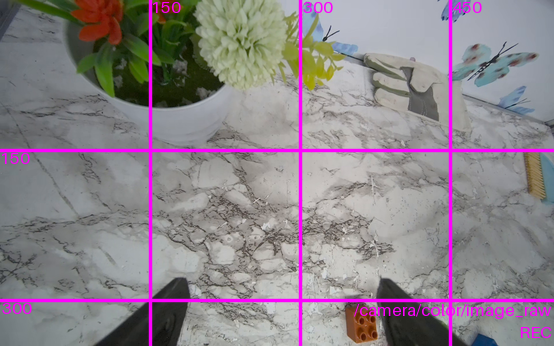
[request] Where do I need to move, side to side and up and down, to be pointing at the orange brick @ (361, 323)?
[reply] You'd go 4.0 in right and 6.9 in down.
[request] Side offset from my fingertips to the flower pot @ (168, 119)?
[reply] Maybe 3.6 in left.
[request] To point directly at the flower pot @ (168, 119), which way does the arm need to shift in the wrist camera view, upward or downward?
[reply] In the picture, up.
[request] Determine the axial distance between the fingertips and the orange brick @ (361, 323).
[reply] Still 3.0 in.
